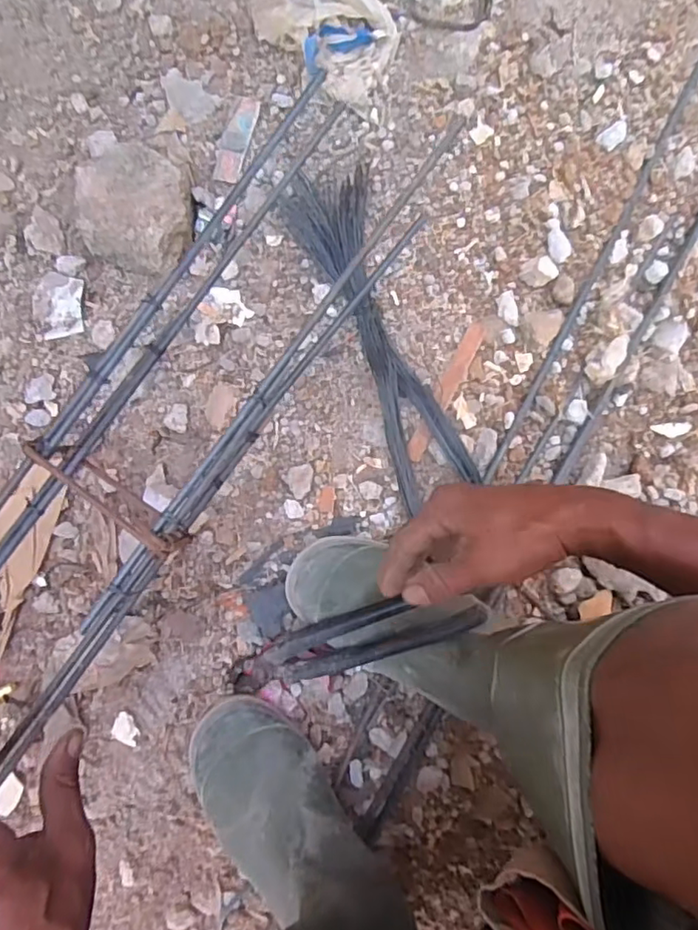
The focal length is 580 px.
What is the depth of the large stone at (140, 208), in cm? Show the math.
Edge pixels: (133, 142), (133, 272)
Actual span ≈ 12.0 cm
Span in the image = 272 - 142 = 130 px
Depth = focal length · actual span / span in the image = 580 · 12.0 / 130 = 53.5 cm
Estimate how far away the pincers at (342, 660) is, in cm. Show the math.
Edge pixels: (233, 683), (482, 604)
Actual span ≈ 21.9 cm
Span in the image = √((482 - 233)² + (683 - 604)²) = 261 px
Depth = focal length · actual span / span in the image = 580 · 21.9 / 261 = 48.7 cm
